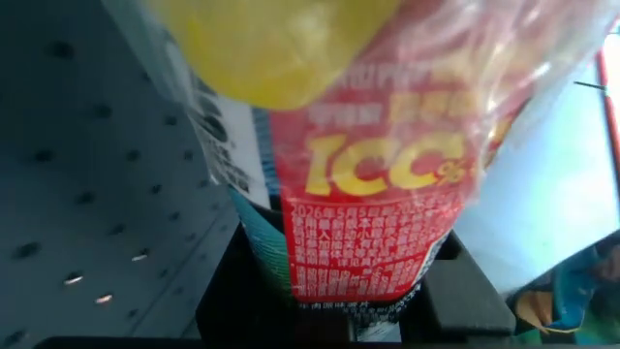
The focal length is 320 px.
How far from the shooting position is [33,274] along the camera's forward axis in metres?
0.11

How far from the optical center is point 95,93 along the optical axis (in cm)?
11.1

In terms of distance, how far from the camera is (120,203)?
0.14 metres

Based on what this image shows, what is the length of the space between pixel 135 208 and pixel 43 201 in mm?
39

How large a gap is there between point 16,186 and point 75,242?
3.3 cm

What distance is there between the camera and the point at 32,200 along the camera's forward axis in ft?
0.34

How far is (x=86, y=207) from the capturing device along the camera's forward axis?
0.12 m

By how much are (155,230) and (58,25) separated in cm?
9.7

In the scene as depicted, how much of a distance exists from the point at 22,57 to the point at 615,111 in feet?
1.75

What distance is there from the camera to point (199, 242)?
7.70 inches

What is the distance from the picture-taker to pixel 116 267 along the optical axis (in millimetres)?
145

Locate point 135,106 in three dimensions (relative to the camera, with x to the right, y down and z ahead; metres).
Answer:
(-0.071, -0.030, 0.128)

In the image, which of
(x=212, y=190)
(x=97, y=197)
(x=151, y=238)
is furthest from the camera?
(x=212, y=190)

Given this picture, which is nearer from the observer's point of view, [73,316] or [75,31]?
[75,31]

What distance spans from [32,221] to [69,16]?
69 mm

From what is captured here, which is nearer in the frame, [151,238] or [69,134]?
[69,134]

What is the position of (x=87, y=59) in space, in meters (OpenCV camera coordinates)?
(-0.076, -0.041, 0.107)

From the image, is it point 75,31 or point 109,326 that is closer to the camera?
point 75,31

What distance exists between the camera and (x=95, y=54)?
0.11 metres

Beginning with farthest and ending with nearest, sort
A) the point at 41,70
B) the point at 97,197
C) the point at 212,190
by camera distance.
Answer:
the point at 212,190, the point at 97,197, the point at 41,70

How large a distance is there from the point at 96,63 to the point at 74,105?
0.056 ft

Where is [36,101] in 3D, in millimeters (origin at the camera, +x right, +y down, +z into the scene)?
(-84, -24, 97)

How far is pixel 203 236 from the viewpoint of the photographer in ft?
0.65
